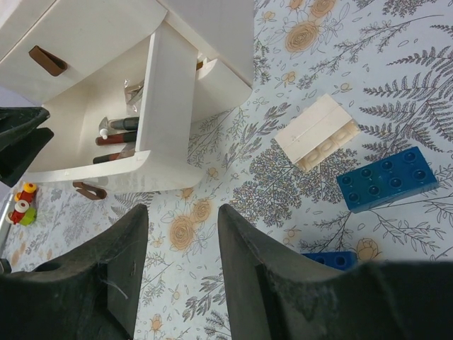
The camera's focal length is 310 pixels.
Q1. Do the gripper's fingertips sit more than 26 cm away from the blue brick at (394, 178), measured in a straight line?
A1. No.

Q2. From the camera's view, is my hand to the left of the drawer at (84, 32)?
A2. No.

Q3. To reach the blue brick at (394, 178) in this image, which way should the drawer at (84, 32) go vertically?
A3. Down.

